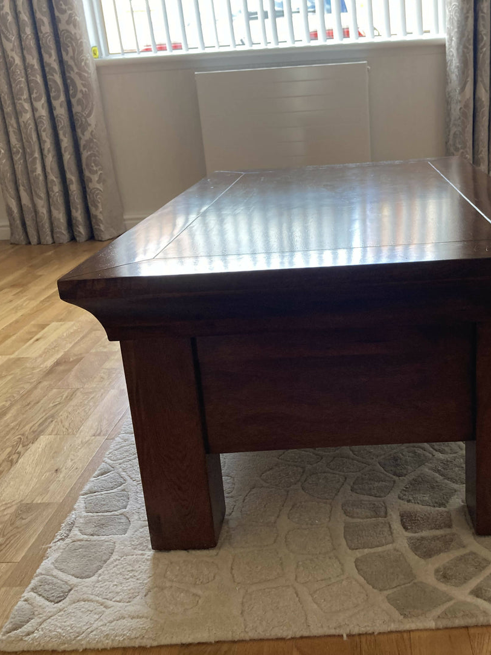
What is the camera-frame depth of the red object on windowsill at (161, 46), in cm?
345.3
